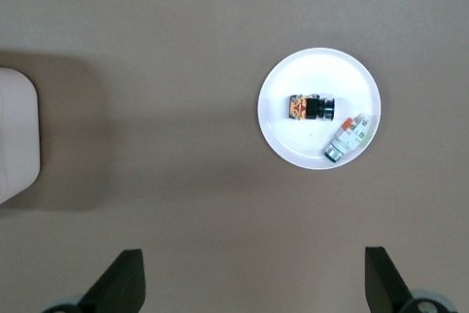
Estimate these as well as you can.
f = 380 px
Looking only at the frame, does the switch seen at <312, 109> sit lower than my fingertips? No.
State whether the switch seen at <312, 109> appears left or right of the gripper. Right.
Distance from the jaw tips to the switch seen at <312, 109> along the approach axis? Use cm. 40cm.
